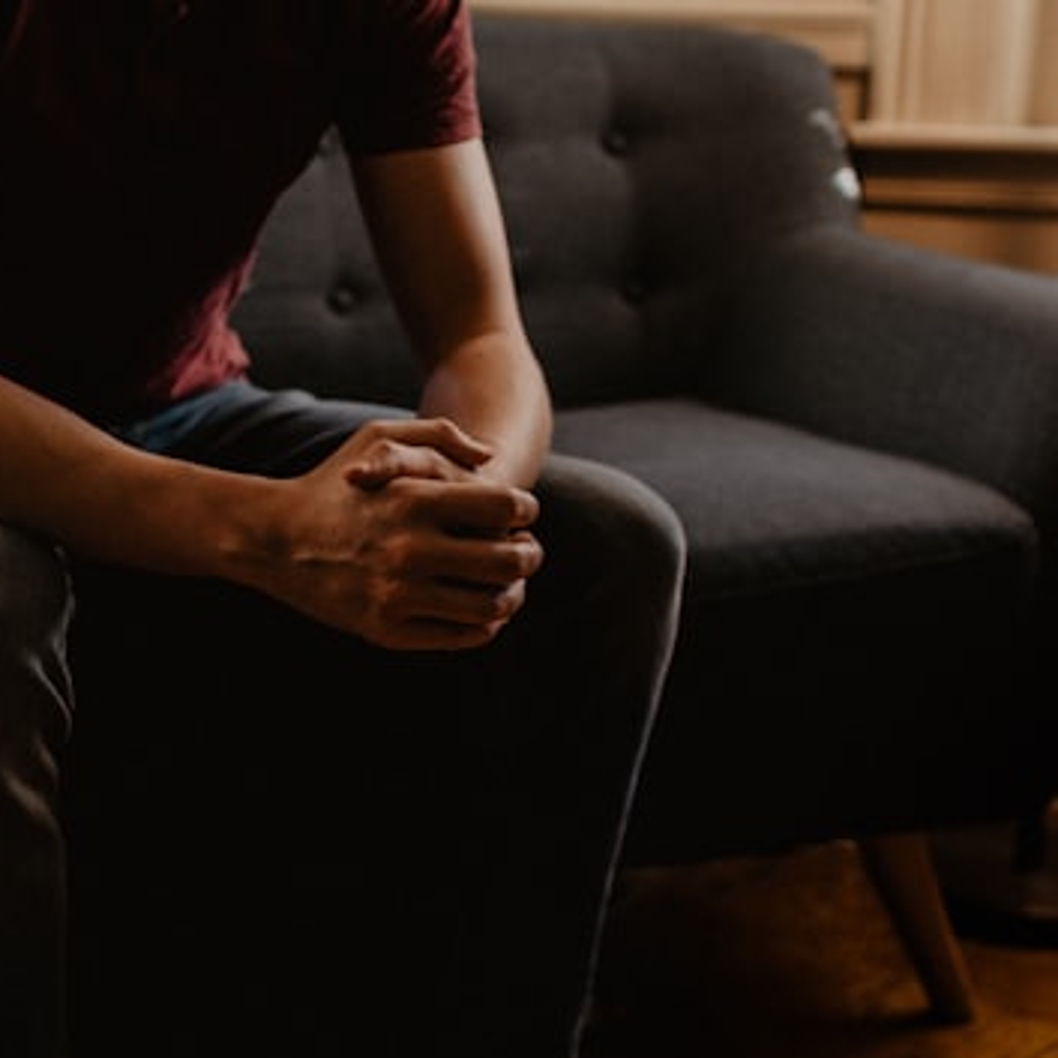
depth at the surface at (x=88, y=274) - 2.43 metres
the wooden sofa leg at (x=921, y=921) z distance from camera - 2.77 metres
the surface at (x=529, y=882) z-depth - 2.32 metres
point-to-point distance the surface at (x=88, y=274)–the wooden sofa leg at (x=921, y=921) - 0.92 metres
